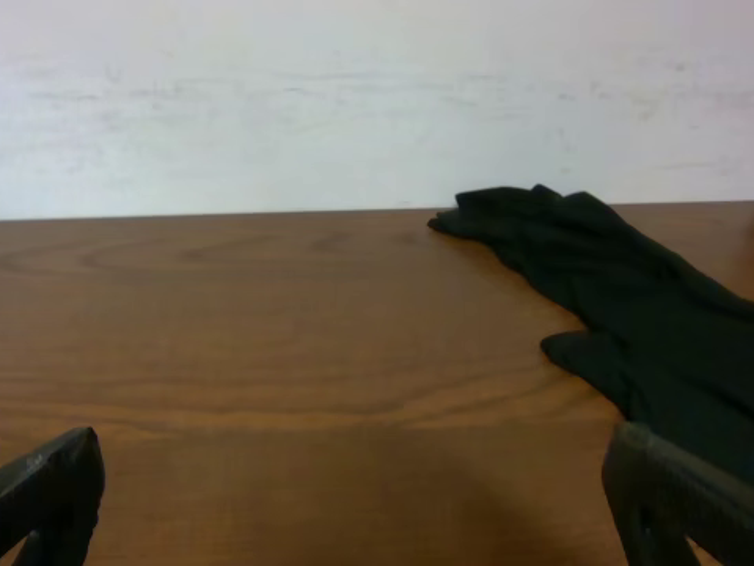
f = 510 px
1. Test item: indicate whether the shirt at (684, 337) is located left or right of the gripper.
That's right.
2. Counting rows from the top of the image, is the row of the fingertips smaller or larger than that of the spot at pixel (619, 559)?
The row number is smaller for the fingertips.
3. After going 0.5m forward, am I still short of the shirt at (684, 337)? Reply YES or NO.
NO
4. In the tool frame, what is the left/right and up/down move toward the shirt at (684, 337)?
Move 0.252m to the right and 0.127m down.
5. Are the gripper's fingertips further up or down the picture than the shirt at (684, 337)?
The gripper's fingertips are further down in the picture.
